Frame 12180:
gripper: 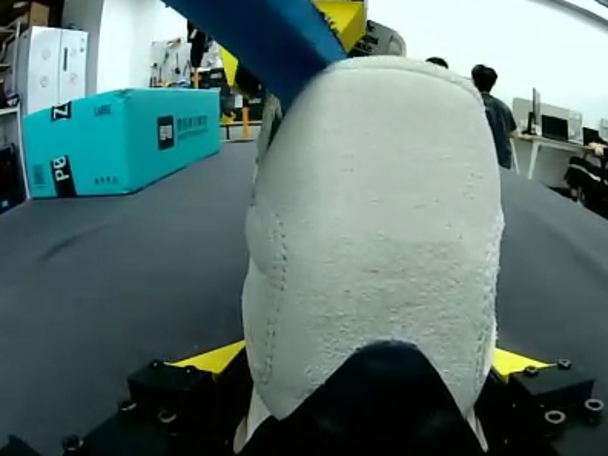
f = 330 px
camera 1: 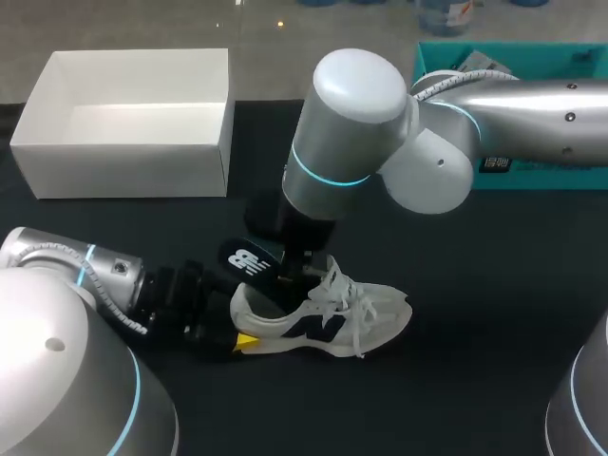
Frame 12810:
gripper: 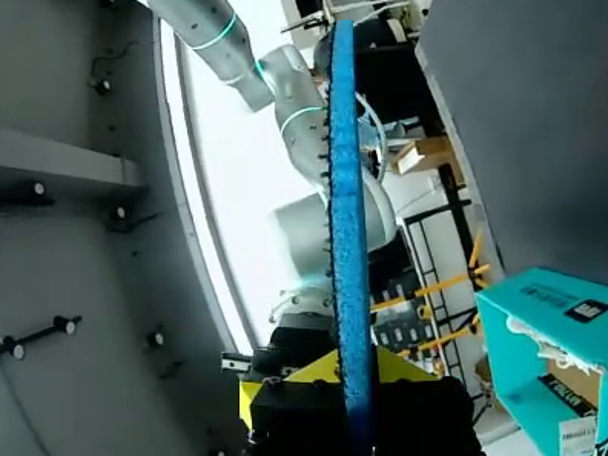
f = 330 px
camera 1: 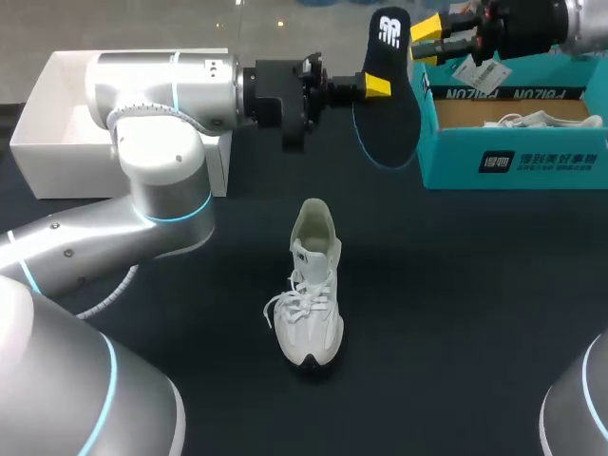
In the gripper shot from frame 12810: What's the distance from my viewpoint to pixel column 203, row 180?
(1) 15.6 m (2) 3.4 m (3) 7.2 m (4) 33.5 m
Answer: (2) 3.4 m
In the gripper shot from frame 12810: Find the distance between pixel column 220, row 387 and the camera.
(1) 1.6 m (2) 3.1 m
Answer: (2) 3.1 m
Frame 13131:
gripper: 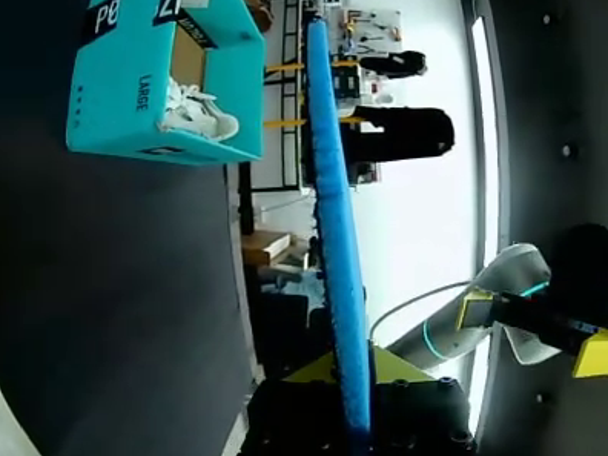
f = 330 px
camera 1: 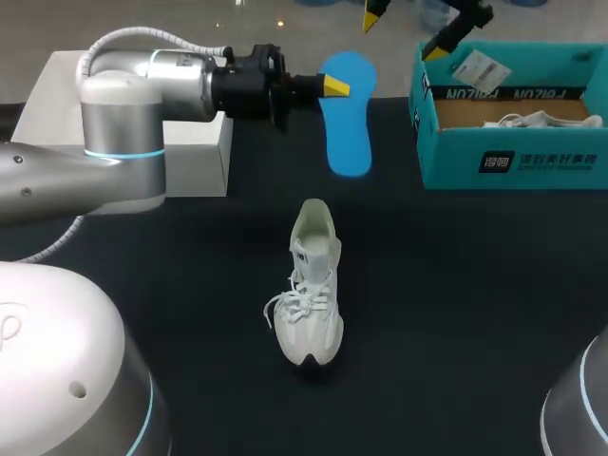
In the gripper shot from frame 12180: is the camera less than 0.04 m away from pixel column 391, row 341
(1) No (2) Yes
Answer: (1) No
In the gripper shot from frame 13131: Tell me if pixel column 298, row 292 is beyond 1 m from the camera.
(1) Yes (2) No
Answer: (1) Yes
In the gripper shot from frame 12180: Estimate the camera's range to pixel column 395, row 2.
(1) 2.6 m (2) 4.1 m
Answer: (1) 2.6 m
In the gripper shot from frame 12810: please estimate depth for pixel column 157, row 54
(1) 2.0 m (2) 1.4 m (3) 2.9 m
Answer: (3) 2.9 m
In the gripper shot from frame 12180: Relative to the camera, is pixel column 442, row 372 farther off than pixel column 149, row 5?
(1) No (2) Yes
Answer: (1) No
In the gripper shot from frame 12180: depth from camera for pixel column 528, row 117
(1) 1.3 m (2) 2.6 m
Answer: (2) 2.6 m
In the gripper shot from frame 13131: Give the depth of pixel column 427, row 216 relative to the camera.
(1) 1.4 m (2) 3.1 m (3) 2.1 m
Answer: (2) 3.1 m
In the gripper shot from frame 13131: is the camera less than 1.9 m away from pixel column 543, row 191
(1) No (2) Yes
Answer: (1) No
